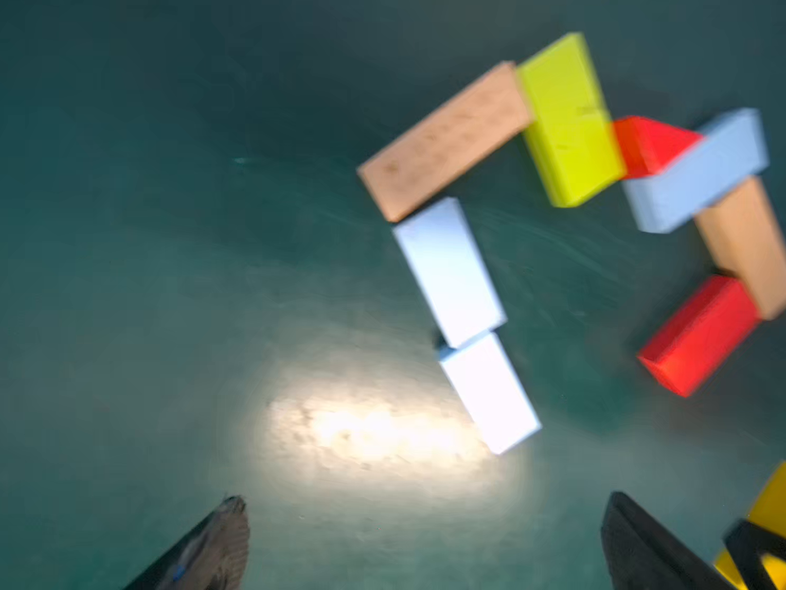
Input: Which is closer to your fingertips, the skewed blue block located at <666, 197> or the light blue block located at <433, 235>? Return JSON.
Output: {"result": "light blue block"}
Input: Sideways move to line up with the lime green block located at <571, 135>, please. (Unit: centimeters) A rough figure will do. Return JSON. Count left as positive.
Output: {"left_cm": -6}
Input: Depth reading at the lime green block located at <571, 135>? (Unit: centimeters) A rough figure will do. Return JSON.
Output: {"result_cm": 16}
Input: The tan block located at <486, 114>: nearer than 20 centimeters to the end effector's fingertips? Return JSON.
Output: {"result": true}
